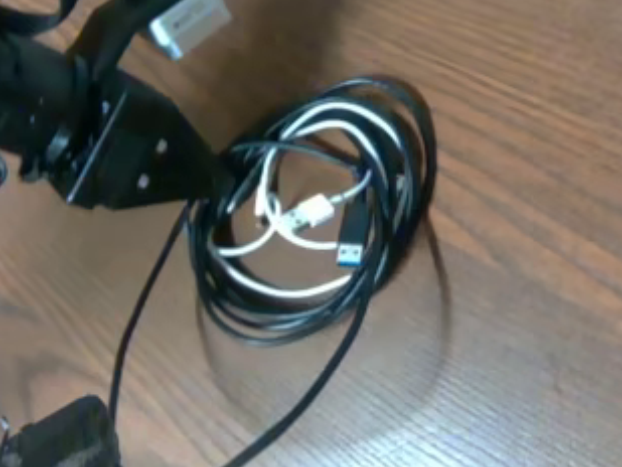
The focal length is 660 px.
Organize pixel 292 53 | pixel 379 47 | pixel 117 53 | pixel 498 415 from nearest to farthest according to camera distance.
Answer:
pixel 498 415, pixel 117 53, pixel 379 47, pixel 292 53

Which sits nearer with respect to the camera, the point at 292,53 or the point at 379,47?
the point at 379,47

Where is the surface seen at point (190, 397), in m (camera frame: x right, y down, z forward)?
(-0.071, 0.099, 0.410)

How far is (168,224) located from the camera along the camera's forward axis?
450 millimetres

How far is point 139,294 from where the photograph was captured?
1.467ft

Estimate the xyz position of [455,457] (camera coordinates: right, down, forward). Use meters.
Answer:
(0.072, 0.111, 0.318)

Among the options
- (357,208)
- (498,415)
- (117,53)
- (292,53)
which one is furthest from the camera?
(292,53)

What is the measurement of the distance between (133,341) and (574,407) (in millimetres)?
279

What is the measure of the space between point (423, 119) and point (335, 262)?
0.10 m

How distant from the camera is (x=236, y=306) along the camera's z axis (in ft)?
1.31

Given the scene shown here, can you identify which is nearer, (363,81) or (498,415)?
(498,415)

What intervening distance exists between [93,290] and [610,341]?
13.36 inches

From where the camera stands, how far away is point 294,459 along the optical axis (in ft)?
1.20

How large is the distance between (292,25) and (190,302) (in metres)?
0.19

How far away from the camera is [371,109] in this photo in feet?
1.21

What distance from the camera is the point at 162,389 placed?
423 millimetres

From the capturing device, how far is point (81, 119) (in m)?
0.33

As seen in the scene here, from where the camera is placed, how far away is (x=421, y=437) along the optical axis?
1.081 feet

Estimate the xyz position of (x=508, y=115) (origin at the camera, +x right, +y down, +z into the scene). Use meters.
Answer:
(0.107, -0.064, 0.341)

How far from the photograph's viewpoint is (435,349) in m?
0.34

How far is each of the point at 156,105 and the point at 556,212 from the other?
8.30 inches

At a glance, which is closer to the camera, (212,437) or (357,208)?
(357,208)

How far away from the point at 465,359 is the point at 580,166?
114mm
